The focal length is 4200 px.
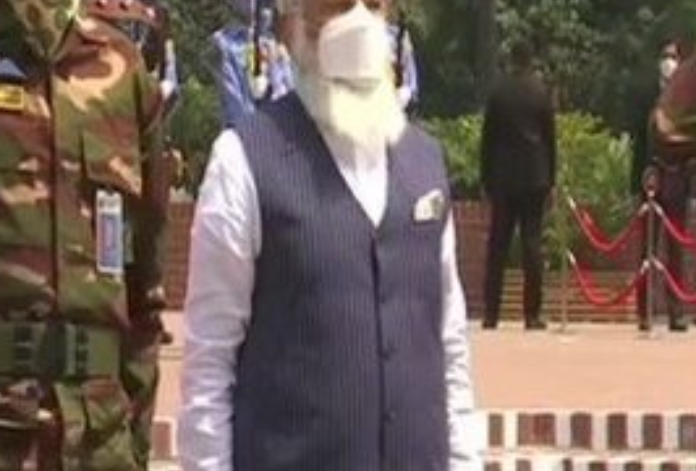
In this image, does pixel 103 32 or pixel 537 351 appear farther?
pixel 537 351

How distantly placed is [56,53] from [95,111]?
113mm

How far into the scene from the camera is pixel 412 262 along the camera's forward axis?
6476 millimetres

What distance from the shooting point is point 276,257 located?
640 centimetres

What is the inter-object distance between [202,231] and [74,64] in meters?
0.42

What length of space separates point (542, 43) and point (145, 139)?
39857mm

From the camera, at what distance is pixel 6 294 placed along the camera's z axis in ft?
21.5

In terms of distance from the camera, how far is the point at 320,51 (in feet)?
20.9

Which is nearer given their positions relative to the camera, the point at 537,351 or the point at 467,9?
the point at 537,351

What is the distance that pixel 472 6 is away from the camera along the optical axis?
162 ft

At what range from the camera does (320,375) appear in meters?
6.39

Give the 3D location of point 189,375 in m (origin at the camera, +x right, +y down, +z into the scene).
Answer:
(-0.24, 0.22, 6.46)

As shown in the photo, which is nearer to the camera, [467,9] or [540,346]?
[540,346]

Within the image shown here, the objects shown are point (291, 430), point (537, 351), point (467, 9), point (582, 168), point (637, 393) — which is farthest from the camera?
point (467, 9)

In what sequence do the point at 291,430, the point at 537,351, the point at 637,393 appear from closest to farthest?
the point at 291,430 → the point at 637,393 → the point at 537,351

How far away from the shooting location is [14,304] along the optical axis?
6559mm

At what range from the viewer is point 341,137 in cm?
642

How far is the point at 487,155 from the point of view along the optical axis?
81.5 ft

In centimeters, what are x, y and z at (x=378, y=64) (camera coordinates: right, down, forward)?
(5, -26, 638)

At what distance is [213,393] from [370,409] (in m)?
0.24

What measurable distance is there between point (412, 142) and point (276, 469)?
0.56 metres

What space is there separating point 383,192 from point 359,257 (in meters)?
0.12

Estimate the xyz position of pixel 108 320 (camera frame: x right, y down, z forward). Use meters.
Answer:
(-0.38, 0.13, 6.63)
